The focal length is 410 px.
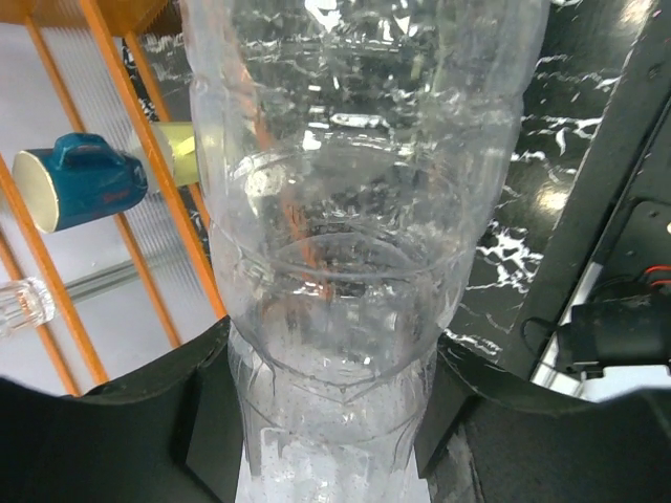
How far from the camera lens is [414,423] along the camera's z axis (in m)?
0.100

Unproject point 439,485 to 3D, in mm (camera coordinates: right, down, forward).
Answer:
(24, 55, 96)

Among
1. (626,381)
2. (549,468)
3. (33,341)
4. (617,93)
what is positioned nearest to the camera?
(549,468)

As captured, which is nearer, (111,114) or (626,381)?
(626,381)

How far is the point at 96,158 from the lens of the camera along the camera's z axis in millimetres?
416

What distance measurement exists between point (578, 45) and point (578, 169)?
10.8 cm

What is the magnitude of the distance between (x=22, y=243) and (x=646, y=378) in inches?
21.96

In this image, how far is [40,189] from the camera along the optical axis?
39.3cm

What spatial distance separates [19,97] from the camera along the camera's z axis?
0.563 m

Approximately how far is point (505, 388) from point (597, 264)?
1.286 feet

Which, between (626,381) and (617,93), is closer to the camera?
(626,381)

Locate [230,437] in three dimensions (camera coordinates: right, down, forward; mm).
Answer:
(-27, 46, 102)

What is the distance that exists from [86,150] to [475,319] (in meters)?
0.457

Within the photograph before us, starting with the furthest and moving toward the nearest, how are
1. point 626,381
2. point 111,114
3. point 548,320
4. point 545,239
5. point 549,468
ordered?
point 111,114 → point 548,320 → point 545,239 → point 626,381 → point 549,468

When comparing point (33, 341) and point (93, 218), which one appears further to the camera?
point (33, 341)

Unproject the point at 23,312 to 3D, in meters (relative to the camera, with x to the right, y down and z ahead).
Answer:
(-0.312, 0.057, 0.403)

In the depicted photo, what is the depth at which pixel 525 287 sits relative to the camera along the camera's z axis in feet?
1.459

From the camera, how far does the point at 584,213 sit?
15.50 inches

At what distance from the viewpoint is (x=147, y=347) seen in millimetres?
634

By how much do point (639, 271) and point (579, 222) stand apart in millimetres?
67

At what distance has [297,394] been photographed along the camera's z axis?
90 mm

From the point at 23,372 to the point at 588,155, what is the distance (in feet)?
2.483

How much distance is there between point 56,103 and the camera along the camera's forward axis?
580 millimetres
